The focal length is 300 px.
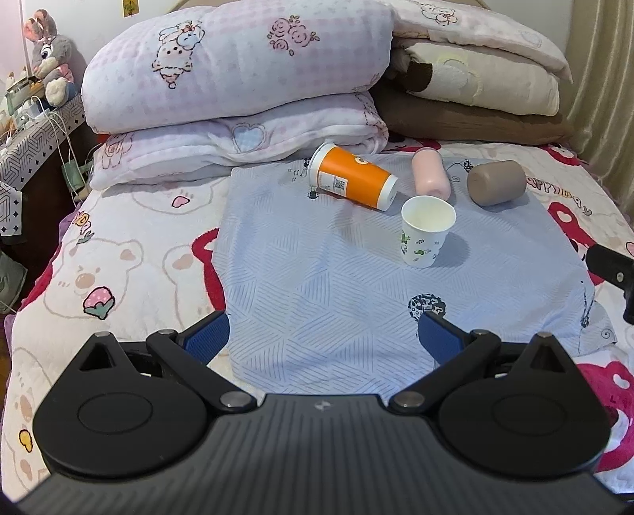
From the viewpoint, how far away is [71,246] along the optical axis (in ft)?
1.45

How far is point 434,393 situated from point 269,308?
307mm

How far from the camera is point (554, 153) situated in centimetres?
63.9

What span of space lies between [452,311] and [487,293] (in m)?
0.07

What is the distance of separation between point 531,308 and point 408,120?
0.48 meters

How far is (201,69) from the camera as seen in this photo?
1.343ft

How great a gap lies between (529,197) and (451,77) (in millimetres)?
310

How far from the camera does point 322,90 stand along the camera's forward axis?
1.607 ft

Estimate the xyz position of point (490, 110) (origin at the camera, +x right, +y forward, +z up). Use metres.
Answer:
(0.444, 0.617, 0.350)

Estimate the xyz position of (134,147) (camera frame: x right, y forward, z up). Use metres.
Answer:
(-0.366, 0.477, 0.192)

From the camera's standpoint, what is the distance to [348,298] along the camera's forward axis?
360 mm

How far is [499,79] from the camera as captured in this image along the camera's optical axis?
1.739ft

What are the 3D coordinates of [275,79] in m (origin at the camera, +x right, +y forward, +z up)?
(-0.075, 0.443, 0.283)

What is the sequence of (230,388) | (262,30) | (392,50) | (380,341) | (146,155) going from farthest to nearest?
(392,50), (146,155), (262,30), (380,341), (230,388)

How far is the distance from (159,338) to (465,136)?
766 millimetres

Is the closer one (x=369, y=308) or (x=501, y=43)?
(x=369, y=308)

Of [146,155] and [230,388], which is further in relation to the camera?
[146,155]

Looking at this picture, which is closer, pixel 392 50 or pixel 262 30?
pixel 262 30

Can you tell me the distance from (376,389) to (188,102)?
0.53 m

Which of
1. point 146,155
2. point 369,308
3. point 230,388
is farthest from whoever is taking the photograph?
point 146,155

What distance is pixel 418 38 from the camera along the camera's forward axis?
52.9 centimetres

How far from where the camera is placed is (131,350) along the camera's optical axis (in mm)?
83

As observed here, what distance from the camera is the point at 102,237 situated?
458mm
